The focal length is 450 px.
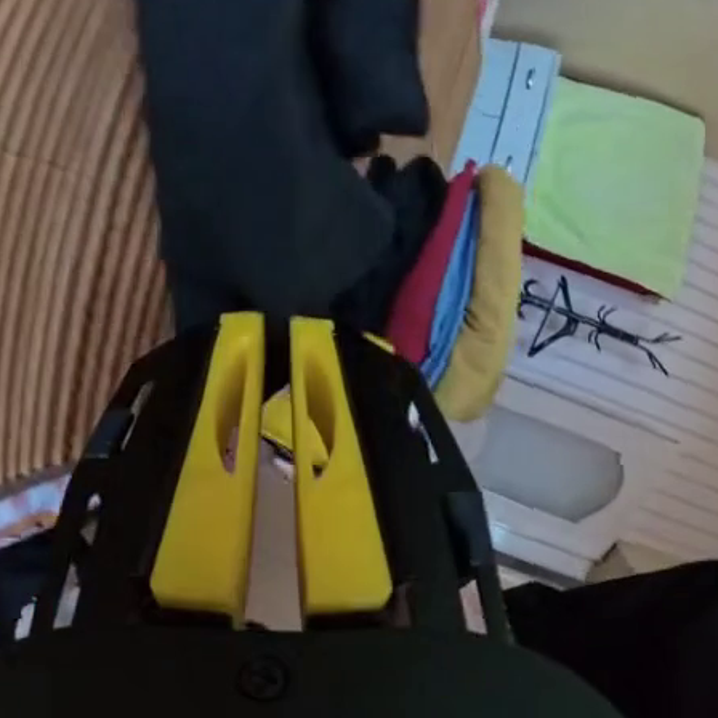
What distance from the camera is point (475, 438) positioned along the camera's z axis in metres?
2.295

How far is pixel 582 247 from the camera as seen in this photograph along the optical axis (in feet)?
6.425

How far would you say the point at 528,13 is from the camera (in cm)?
156.5

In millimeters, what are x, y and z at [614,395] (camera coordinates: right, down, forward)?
(1336, 199, 2187)

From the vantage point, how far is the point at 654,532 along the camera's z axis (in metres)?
2.299

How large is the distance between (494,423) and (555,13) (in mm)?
1931

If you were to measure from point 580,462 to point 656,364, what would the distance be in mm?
641

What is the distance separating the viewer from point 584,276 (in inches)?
82.94

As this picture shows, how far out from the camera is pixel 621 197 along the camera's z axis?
1.891m

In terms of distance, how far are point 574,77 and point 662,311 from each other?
126.2 centimetres

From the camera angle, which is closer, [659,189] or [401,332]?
[401,332]

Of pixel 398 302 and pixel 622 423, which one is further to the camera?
pixel 622 423

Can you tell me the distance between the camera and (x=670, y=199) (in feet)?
6.066

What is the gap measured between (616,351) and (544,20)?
5.254 ft

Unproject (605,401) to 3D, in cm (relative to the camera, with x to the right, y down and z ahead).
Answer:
(128.3, 23.0, 219.7)

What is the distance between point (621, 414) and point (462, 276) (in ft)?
6.985

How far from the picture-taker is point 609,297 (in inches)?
83.11

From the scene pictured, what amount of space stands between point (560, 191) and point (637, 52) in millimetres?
762

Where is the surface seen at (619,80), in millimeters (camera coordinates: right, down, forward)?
(1348, -1317, 1802)

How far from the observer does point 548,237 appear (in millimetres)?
1982

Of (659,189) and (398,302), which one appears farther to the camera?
(659,189)
